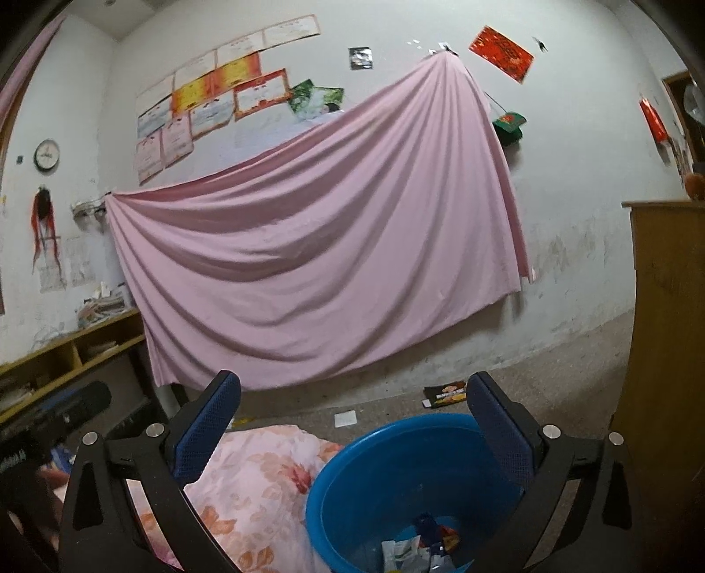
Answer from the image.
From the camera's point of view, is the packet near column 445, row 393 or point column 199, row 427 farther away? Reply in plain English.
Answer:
That's the packet near column 445, row 393.
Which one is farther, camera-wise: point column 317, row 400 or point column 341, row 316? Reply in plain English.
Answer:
The more distant is point column 317, row 400.
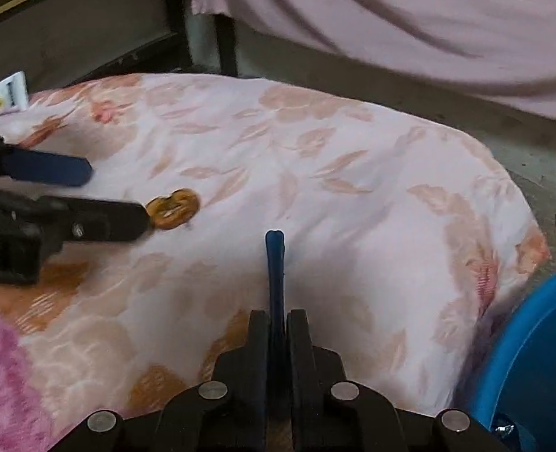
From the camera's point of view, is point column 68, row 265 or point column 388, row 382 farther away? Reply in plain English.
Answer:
That's point column 68, row 265.
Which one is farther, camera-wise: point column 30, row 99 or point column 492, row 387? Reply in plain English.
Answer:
The more distant is point column 30, row 99.
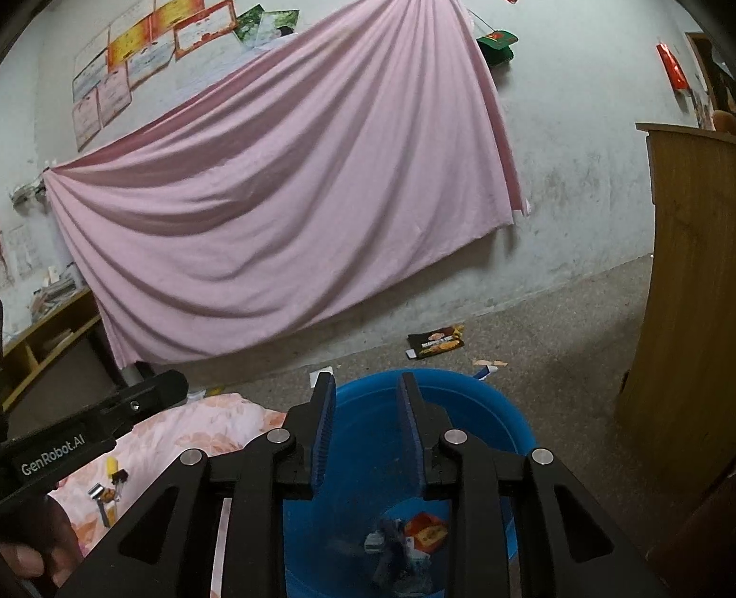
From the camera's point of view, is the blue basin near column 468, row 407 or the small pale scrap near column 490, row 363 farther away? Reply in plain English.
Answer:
That's the small pale scrap.
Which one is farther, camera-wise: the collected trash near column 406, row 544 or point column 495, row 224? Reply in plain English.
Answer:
The more distant is point column 495, row 224.
